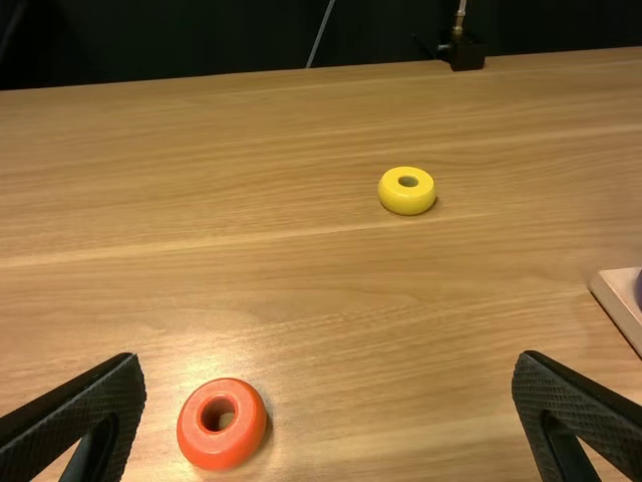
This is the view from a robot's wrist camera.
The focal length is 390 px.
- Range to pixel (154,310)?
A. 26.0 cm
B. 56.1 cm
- A
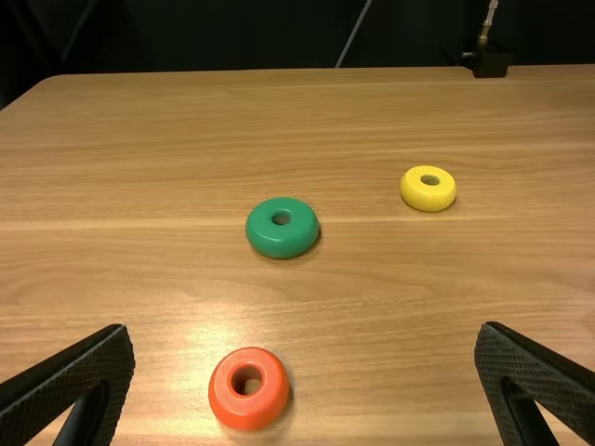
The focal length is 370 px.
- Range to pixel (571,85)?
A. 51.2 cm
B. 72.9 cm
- A
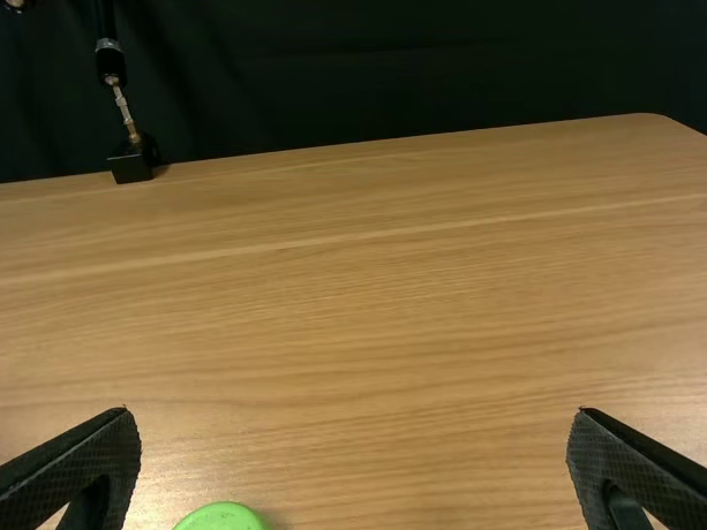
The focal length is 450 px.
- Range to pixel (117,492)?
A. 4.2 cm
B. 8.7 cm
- B
